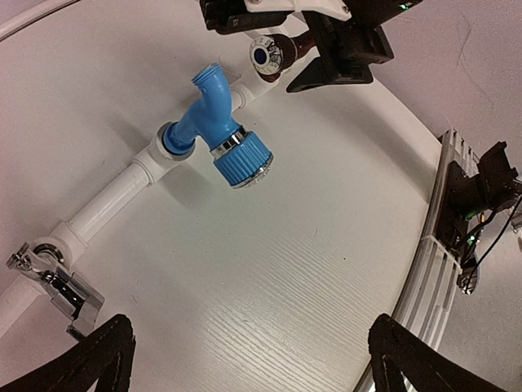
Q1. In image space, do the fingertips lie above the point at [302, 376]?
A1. yes

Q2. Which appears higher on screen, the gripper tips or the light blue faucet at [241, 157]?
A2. the light blue faucet at [241, 157]

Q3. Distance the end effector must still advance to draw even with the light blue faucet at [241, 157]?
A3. 11.4 centimeters

